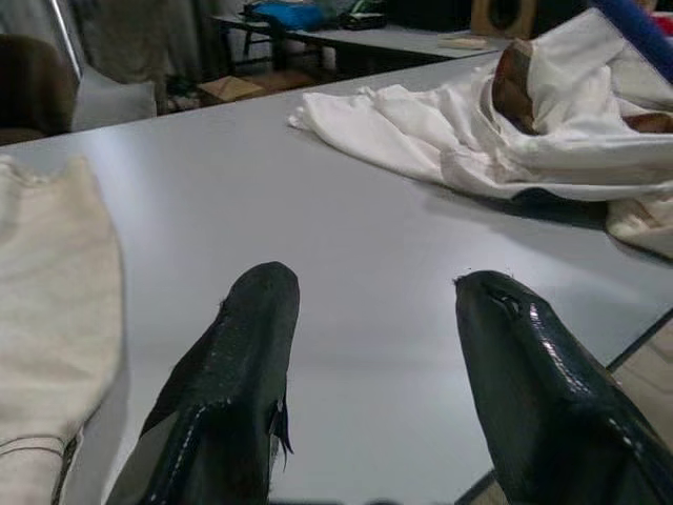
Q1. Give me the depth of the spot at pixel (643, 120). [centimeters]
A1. 45.2 cm

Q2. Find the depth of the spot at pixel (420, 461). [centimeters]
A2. 20.3 cm

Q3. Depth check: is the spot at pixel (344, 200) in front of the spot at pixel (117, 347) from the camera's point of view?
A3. nope

